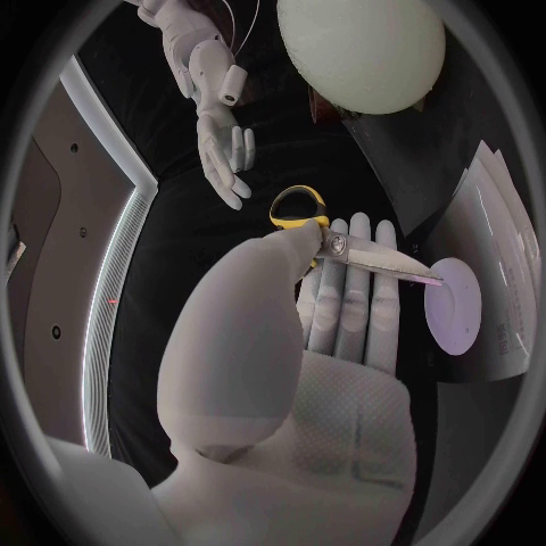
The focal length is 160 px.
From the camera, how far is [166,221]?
0.97m

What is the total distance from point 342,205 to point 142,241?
57.34 inches

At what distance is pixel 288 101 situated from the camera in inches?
32.58

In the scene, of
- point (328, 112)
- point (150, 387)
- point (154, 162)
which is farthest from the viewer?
point (154, 162)

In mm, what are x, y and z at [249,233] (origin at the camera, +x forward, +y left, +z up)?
(693, 114, 137)

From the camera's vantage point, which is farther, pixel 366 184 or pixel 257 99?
pixel 257 99

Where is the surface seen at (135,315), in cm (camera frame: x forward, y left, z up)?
(75.2, 89.5, -23.0)

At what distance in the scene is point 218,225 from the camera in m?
0.77

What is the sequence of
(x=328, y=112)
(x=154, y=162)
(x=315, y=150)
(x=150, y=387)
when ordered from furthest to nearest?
(x=154, y=162) → (x=315, y=150) → (x=150, y=387) → (x=328, y=112)

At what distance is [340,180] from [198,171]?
3.474ft

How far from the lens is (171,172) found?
120.2cm

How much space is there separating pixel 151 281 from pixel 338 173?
1183mm

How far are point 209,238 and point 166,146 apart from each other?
3.195ft

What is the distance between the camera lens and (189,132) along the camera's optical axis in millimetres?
953

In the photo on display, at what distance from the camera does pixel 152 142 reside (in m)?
0.93

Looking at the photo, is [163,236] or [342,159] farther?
[163,236]

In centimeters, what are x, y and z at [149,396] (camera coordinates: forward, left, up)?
(52.8, 62.5, -50.2)

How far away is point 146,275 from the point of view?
2.766 feet

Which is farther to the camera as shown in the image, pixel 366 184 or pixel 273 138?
pixel 273 138

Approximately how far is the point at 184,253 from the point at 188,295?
0.22 meters

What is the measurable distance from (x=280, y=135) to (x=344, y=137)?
1.340 ft

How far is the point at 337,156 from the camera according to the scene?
0.72 m

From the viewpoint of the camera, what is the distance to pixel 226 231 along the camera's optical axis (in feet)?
2.42
